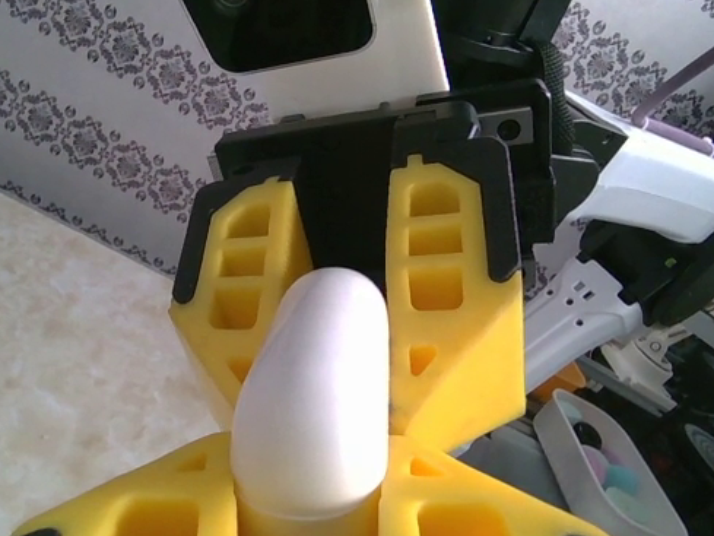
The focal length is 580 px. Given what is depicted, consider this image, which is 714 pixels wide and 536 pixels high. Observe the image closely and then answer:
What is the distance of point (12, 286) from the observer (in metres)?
0.539

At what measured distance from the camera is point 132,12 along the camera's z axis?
24.41 inches

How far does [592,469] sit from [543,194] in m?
0.769

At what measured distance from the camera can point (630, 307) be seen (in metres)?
0.446

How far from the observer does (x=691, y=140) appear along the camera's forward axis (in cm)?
37.3

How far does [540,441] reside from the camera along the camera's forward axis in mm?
911

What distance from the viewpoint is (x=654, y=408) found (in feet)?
4.434

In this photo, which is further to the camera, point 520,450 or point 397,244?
point 520,450

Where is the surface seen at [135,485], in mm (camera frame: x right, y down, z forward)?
(-28, 28, 71)

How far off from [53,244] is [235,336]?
0.601m

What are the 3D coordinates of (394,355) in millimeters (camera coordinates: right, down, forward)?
(7, 16, 105)

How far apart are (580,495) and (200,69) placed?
29.24 inches

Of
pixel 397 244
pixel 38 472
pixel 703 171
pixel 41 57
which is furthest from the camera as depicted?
pixel 41 57

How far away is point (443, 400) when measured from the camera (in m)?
0.102

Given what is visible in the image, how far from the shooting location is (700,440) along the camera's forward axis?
68.05 inches

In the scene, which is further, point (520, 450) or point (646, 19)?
point (520, 450)

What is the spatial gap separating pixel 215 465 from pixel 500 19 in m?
0.187

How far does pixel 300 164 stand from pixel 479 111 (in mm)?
52

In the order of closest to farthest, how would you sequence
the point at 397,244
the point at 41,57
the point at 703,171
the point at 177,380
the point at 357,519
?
the point at 357,519, the point at 397,244, the point at 703,171, the point at 177,380, the point at 41,57

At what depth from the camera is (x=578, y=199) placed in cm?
26.9

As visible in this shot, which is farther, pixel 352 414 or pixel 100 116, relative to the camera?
pixel 100 116

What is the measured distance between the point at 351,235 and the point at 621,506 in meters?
0.848

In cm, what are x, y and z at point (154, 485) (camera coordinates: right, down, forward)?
(-2.6, 2.8, 7.1)
